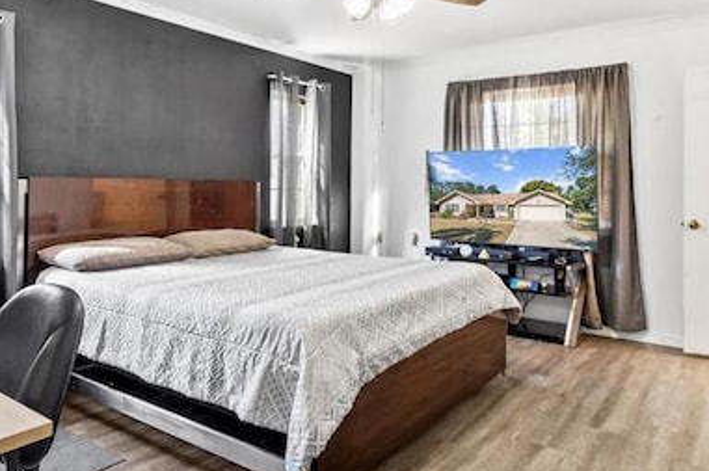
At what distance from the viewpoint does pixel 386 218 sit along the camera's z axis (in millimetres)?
6263

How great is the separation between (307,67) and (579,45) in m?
2.56

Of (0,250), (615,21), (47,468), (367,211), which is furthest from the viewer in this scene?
(367,211)

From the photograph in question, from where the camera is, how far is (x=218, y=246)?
3877mm

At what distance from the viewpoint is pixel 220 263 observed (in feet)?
11.6

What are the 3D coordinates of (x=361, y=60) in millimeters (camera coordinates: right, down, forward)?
(67, -1931, 5932)

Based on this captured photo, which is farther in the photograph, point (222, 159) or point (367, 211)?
point (367, 211)

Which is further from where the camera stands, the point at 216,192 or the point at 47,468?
the point at 216,192

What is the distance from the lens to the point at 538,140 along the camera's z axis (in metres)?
5.18

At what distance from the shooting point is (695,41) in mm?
4565

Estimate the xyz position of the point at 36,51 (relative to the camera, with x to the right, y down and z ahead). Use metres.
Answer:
(-2.06, -1.19, 3.27)

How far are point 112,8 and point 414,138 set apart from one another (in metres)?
3.37

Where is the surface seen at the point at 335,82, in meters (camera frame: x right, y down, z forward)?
(-0.22, -1.73, 6.09)

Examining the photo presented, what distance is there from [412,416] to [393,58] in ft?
13.6

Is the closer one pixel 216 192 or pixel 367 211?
pixel 216 192

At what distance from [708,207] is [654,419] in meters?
1.91

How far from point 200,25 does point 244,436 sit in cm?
337

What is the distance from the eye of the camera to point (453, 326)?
2990 mm

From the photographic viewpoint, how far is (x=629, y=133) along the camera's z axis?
4.79 m

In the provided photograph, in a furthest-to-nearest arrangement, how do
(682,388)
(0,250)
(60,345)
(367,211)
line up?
(367,211) → (682,388) → (0,250) → (60,345)

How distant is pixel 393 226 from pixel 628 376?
2.83m

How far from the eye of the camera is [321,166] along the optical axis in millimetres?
5594

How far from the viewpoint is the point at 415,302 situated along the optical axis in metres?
2.76
